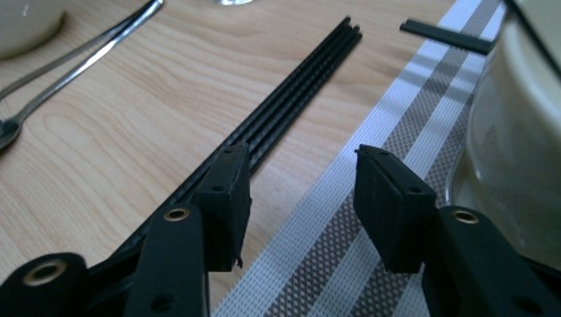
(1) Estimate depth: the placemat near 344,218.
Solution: 115 millimetres
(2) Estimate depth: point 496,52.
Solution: 70 millimetres
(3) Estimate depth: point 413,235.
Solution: 72 millimetres
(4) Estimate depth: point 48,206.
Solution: 127 millimetres
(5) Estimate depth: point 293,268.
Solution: 105 millimetres
